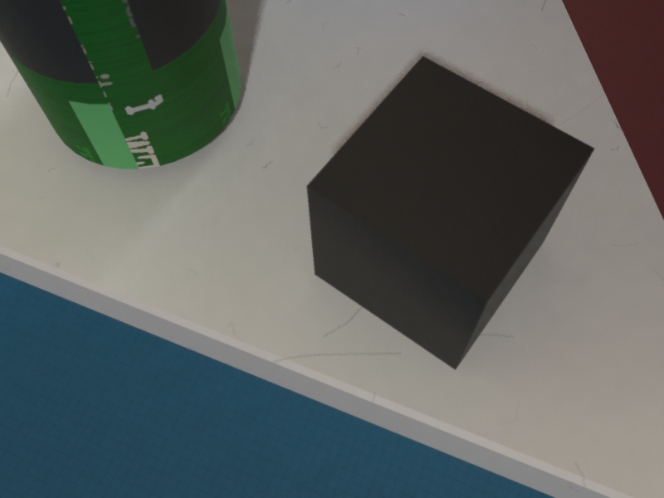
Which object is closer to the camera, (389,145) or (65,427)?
(389,145)

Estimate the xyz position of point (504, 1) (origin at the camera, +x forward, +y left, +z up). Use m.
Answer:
(0.285, -0.070, 0.101)

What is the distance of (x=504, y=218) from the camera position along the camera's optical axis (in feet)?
0.58

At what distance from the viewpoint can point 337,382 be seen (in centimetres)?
21.5

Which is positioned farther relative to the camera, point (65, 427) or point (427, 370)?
point (65, 427)

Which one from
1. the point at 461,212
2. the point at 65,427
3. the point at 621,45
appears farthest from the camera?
the point at 65,427

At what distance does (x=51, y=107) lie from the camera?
223 mm

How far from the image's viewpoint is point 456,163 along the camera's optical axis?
0.18 meters

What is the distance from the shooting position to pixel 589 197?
0.796 ft

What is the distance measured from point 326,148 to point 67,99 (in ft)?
0.29

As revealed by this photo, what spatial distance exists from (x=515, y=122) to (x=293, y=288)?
0.09 meters

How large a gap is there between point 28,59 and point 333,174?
0.315 ft

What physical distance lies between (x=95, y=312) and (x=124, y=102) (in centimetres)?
111.0

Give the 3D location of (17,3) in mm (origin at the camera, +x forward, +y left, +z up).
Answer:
(178, 80, 63)

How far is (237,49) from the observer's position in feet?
0.91

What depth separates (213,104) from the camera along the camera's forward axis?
0.777 feet

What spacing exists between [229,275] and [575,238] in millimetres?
117

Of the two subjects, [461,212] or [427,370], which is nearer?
[461,212]

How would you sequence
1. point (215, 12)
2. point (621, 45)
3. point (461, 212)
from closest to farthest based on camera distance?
1. point (461, 212)
2. point (215, 12)
3. point (621, 45)

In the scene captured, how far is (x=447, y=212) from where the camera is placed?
0.583 feet

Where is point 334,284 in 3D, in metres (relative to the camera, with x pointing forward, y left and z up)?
(0.226, -0.001, -0.011)

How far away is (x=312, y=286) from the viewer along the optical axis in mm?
229
